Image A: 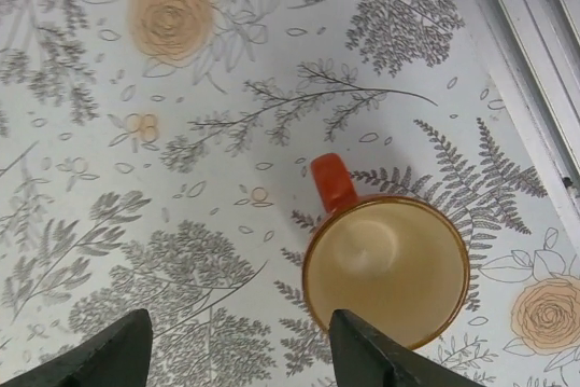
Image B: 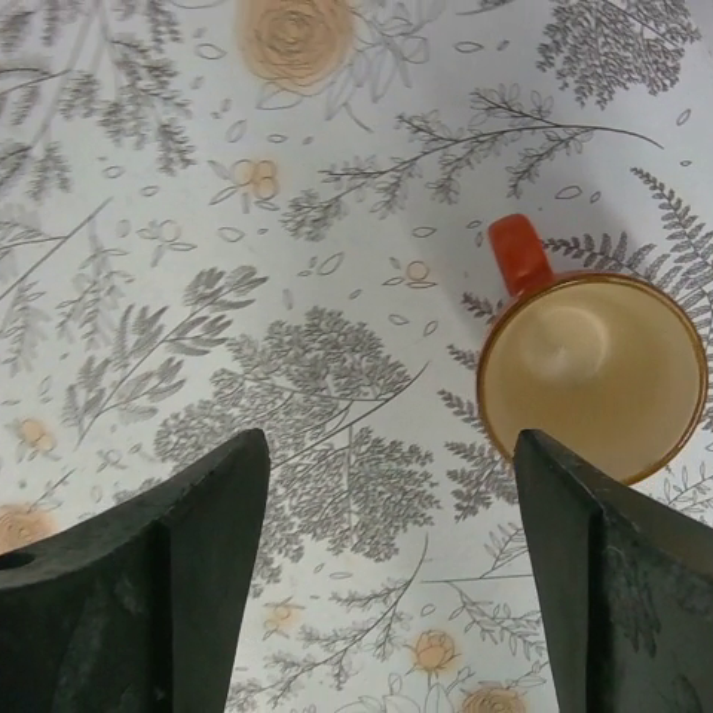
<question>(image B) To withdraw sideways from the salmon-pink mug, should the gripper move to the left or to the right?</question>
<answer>left</answer>
